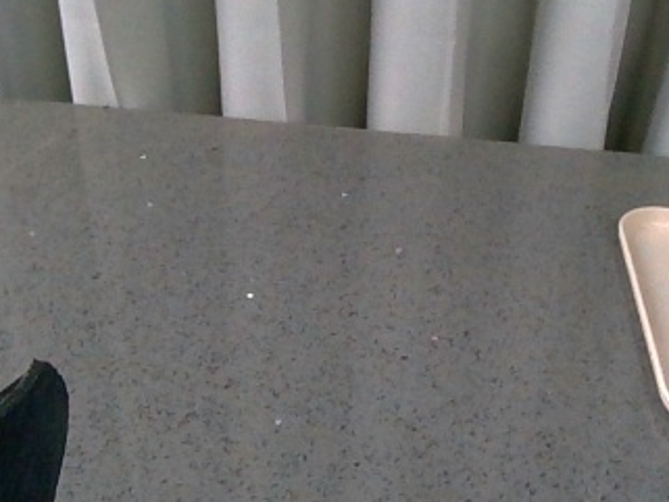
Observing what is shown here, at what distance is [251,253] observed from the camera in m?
0.546

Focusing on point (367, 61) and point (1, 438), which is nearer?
point (1, 438)

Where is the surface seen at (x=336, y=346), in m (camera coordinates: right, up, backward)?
(0.001, -0.053, -0.469)

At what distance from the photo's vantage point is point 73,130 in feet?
2.289

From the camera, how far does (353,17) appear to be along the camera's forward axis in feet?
2.258

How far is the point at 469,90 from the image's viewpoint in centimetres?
69.1

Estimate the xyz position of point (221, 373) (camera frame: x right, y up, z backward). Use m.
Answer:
(-0.060, -0.065, -0.448)

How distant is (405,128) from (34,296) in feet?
1.133

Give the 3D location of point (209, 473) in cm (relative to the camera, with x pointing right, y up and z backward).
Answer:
(-5.8, -10.3, -38.9)

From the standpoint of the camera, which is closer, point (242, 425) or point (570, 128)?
point (242, 425)

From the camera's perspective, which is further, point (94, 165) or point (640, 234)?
point (94, 165)

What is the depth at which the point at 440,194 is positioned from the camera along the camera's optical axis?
619 mm

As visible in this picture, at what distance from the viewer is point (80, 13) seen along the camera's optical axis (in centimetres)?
67.0

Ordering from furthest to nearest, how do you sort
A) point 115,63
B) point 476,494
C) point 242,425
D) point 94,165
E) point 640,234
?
point 115,63 → point 94,165 → point 640,234 → point 242,425 → point 476,494

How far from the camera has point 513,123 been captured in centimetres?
72.7

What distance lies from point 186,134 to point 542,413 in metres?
0.396

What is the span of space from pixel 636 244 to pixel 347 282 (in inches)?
8.04

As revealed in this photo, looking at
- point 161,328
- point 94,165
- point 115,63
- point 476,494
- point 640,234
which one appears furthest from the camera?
point 115,63

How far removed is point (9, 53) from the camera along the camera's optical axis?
0.733 metres

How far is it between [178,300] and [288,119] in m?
0.266

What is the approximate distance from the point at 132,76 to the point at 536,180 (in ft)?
1.158

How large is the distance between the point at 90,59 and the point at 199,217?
8.43 inches

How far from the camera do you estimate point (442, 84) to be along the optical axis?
67.5 centimetres
